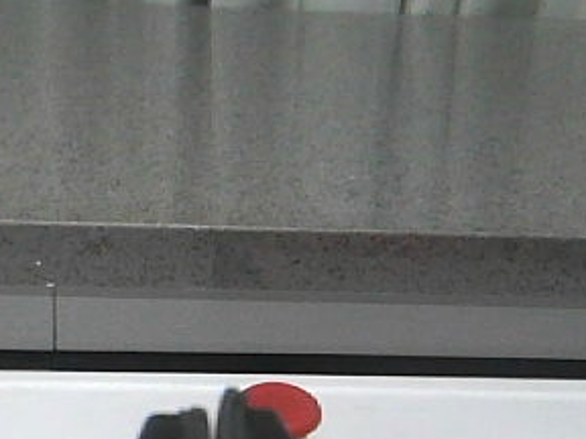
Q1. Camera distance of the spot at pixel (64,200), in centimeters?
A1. Close to 57.8 centimeters.

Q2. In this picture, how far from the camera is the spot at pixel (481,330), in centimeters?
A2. The depth is 61.4 centimeters.

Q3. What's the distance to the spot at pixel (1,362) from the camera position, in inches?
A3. The depth is 23.0 inches.

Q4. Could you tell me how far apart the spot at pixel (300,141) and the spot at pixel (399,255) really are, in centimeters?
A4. roughly 16.6 centimeters

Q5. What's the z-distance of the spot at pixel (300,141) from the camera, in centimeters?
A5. 71.4 centimeters from the camera.

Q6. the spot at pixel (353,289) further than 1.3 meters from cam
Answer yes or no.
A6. No.

